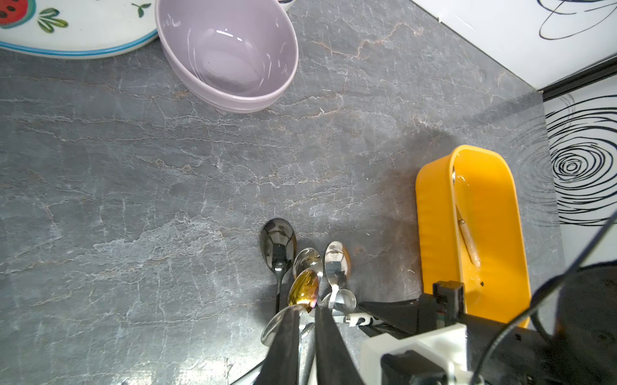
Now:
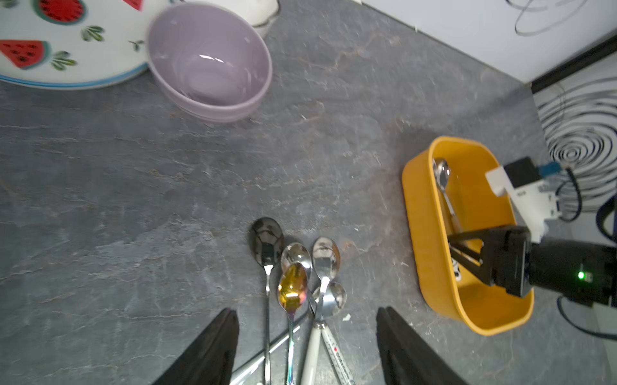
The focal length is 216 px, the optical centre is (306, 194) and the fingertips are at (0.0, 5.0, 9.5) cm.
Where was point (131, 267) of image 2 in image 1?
[134, 268]
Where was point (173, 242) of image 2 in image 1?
[179, 241]
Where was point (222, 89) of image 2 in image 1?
[238, 74]
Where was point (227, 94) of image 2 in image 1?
[244, 81]
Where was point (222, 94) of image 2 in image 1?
[238, 79]
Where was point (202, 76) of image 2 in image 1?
[217, 55]
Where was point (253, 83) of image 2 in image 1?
[275, 72]
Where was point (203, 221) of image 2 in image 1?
[213, 220]
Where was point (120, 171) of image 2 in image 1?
[121, 159]
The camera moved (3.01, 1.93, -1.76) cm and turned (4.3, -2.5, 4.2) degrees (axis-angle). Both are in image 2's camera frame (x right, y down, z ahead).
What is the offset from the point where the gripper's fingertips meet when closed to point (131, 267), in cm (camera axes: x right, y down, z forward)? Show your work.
In image 1: (134, 268)
Lens distortion: small
Without the rotation = (134, 268) rotated by (-4.3, 2.5, -4.2) degrees = (150, 296)
Parallax in y = 296 - 267 = 29 px
Pixels from centre = 296 - 194 = 102 px
Depth = (focal length × move down - pixels from centre × move ahead) / parallax = (216 × 1.93 - 102 × (-1.76)) / 29 = (416.88 - (-179.52)) / 29 = 596.4 / 29 = 20.6 cm
Right of the camera ≈ -16.7 cm
Down from the camera ≈ 6.5 cm
From the fingertips = (right, down, depth) - fingertips = (-16.7, 6.5, 20.6) - (0.0, 5.0, 9.5) = (-16.7, 1.5, 11.1) cm
Is that point where the fingertips would close? no
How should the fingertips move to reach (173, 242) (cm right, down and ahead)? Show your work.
In image 1: (179, 241)
Lens distortion: small
Without the rotation = (179, 241) rotated by (-4.3, 2.5, -4.2) degrees = (193, 266)
Parallax in y = 266 - 242 = 24 px
Pixels from centre = 266 - 194 = 72 px
Depth = (focal length × move down - pixels from centre × move ahead) / parallax = (216 × 1.93 - 72 × (-1.76)) / 24 = (416.88 - (-126.72)) / 24 = 543.6 / 24 = 22.7 cm
Right of the camera ≈ -14.0 cm
Down from the camera ≈ 4.7 cm
From the fingertips = (right, down, depth) - fingertips = (-14.0, 4.7, 22.7) - (0.0, 5.0, 9.5) = (-14.0, -0.3, 13.2) cm
Is that point where the fingertips would close? no
